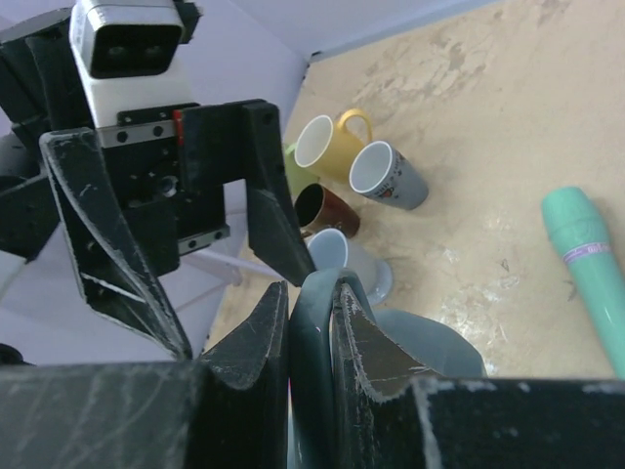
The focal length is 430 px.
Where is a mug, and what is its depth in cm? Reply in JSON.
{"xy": [330, 146], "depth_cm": 57.7}
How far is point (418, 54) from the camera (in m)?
0.66
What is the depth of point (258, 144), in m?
0.26
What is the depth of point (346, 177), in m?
0.61
